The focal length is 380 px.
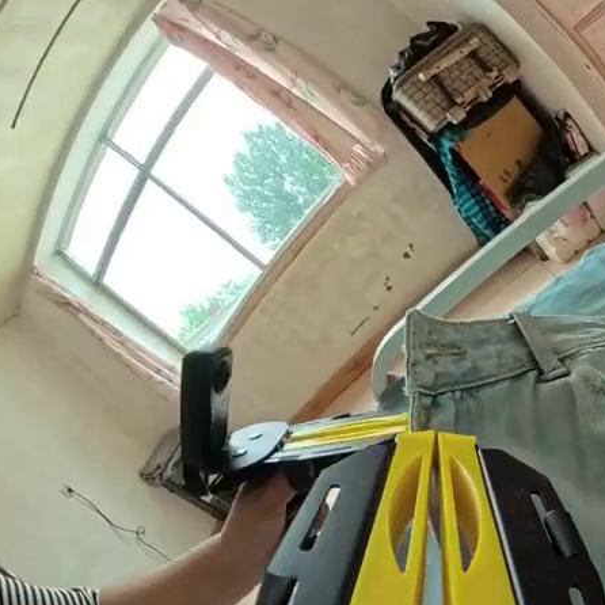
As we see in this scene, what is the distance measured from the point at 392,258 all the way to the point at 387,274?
130 mm

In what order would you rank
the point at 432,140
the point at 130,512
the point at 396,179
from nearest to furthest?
the point at 432,140 < the point at 396,179 < the point at 130,512

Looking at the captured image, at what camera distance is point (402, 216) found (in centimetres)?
259.6

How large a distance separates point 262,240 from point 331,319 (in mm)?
853

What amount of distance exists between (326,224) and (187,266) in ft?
4.647

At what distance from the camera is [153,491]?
3.552m

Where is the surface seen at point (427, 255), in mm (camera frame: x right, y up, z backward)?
(848, 356, -2660)

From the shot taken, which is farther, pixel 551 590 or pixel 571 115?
pixel 571 115

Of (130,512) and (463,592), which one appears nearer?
(463,592)

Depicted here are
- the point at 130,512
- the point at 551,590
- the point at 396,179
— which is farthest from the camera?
the point at 130,512

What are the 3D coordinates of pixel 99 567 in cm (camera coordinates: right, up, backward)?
(-200.8, -204.3, -274.0)

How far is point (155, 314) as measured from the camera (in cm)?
385.5

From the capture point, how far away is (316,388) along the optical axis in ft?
11.115

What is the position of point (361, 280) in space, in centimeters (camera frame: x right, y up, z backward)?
(42.0, 16.8, -286.6)

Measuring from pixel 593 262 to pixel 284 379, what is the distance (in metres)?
3.122

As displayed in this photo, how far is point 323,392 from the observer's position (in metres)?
3.396

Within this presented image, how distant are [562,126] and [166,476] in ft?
12.890

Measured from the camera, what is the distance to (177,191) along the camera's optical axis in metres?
3.283

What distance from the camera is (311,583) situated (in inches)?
2.38

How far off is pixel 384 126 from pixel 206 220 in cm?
158.5

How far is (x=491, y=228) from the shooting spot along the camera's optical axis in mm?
1848

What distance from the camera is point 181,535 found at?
337.4cm
